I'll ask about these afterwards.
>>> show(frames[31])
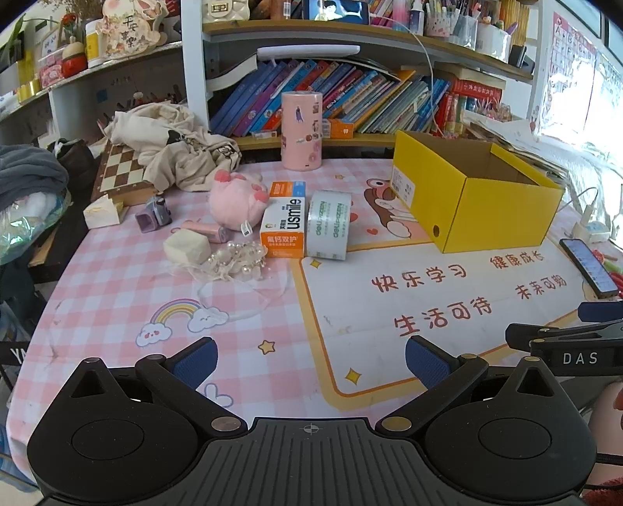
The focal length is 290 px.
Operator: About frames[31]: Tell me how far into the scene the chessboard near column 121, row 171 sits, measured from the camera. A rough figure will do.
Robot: 46 cm
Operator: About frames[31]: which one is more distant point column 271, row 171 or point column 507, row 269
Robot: point column 271, row 171
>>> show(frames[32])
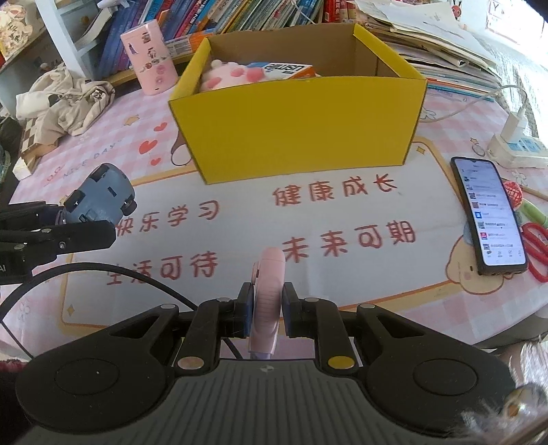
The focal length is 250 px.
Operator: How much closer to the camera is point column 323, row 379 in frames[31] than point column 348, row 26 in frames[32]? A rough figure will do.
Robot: 4 cm
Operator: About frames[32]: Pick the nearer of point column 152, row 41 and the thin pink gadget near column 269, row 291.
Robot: the thin pink gadget near column 269, row 291
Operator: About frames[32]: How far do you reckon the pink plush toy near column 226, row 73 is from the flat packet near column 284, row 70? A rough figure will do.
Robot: 7 cm
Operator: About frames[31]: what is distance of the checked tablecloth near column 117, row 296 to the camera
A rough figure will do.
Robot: 31 cm
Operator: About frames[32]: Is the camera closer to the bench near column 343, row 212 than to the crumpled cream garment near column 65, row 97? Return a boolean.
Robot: true
